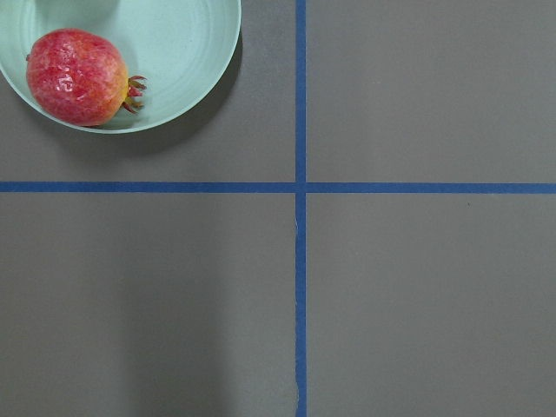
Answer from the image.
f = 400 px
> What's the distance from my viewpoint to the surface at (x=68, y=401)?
Roughly 37.1 centimeters.
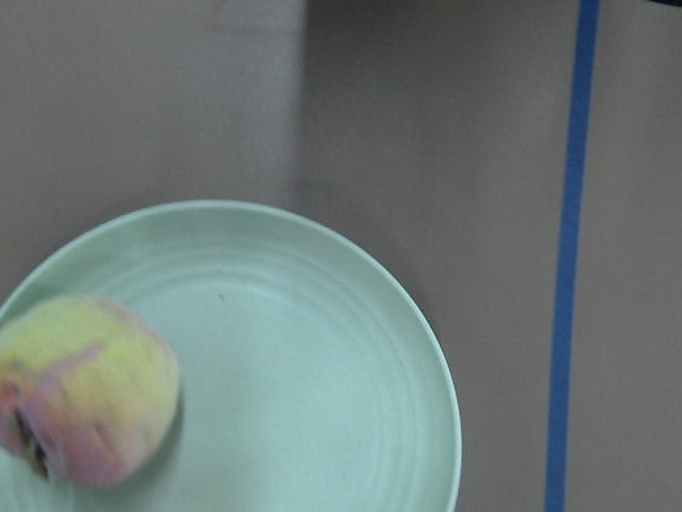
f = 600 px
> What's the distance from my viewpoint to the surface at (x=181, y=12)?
Roughly 31.1 centimeters.
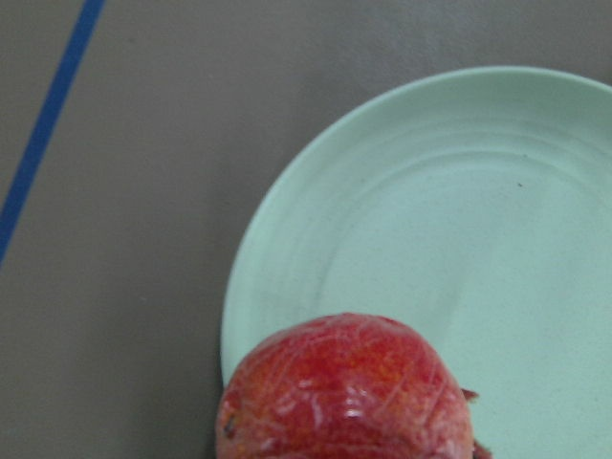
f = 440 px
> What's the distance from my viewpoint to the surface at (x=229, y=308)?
Roughly 18.9 centimeters.
